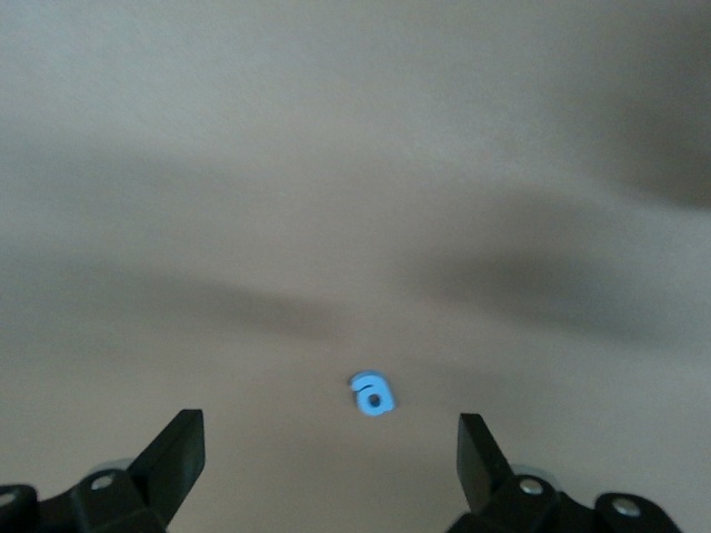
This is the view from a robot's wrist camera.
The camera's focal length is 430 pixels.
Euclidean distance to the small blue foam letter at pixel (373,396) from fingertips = 15.3 centimeters
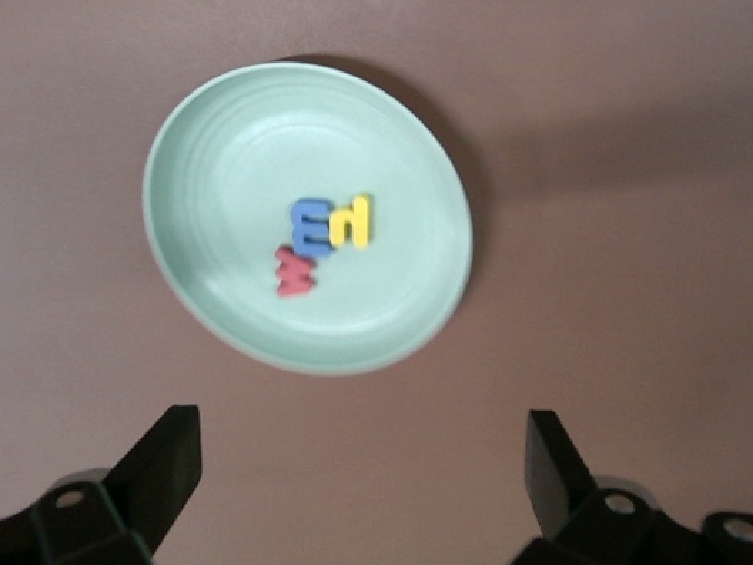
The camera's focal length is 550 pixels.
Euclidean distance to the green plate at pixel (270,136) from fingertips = 21.1 centimeters
